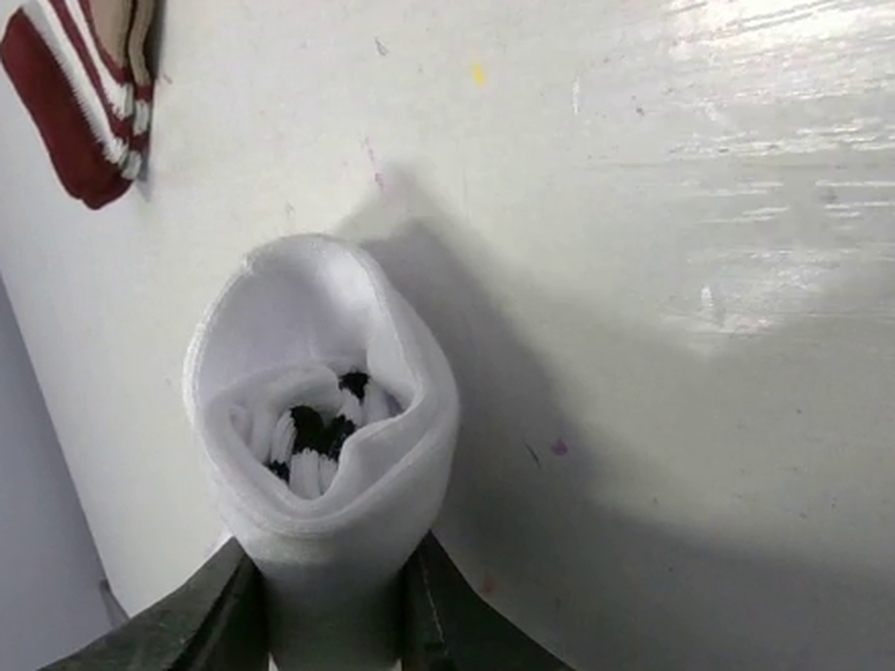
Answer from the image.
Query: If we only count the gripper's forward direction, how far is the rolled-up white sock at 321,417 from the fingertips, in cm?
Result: The rolled-up white sock at 321,417: 0.6 centimeters.
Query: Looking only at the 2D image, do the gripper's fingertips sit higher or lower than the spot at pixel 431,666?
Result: In the 2D image, the gripper's fingertips appear higher than the spot at pixel 431,666.
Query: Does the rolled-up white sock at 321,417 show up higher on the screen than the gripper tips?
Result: Yes.
